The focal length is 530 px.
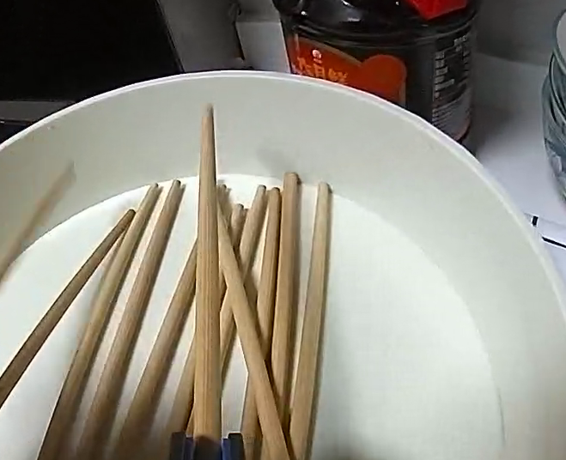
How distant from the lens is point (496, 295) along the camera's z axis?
17.7cm

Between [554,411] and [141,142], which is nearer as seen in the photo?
[554,411]

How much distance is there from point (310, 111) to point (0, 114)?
0.315 meters

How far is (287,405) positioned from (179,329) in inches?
2.27

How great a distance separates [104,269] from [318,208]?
104 millimetres

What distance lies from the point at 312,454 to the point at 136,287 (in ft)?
0.354

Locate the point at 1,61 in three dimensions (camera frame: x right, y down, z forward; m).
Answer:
(-0.212, -0.143, 0.360)

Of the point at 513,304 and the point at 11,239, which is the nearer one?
the point at 513,304

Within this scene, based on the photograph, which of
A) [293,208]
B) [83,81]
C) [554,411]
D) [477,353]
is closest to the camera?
[554,411]

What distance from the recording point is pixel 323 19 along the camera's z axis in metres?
0.219

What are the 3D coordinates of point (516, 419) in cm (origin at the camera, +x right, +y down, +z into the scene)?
(8.2, 6.0, 16.0)

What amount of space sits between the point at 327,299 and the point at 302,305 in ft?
0.035

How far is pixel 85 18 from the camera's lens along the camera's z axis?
11.75 inches

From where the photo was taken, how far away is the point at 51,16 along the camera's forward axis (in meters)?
0.305

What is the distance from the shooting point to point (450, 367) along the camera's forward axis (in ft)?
0.619

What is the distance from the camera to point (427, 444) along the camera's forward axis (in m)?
0.172

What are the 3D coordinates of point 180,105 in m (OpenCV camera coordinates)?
(-0.046, -0.059, 0.240)

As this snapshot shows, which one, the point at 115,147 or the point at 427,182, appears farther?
the point at 115,147

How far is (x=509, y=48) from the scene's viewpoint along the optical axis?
0.953ft

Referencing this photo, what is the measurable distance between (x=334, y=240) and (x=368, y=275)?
23 mm

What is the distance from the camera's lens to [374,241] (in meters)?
0.228

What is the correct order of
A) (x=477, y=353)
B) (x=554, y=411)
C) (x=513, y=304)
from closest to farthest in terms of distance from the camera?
(x=554, y=411) < (x=513, y=304) < (x=477, y=353)

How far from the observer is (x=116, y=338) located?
0.213 m
